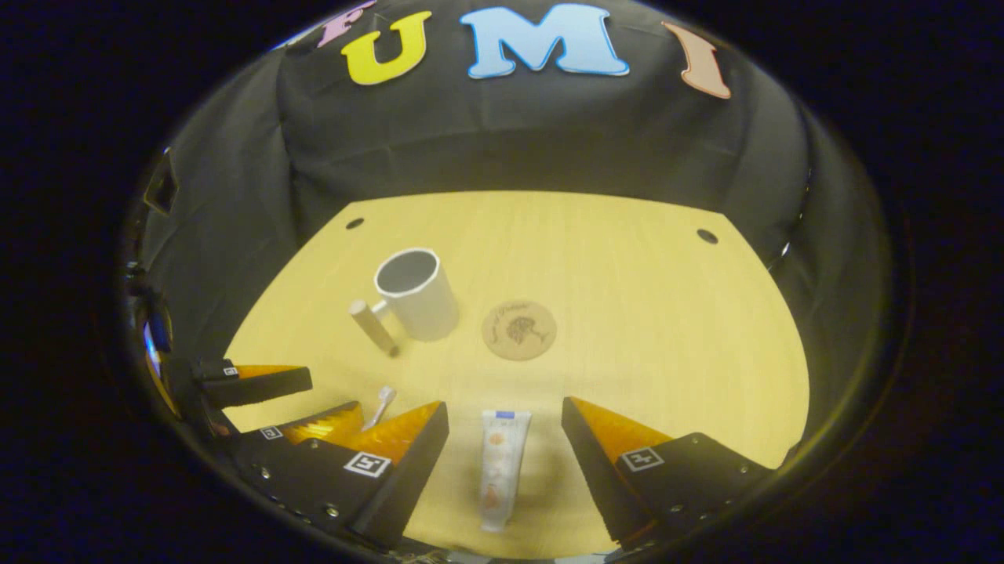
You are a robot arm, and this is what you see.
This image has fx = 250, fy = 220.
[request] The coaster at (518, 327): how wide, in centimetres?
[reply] 9.1 cm
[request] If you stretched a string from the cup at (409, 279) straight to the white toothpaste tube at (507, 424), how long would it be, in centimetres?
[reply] 22.6 cm
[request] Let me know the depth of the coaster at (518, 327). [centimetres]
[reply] 31.2 cm
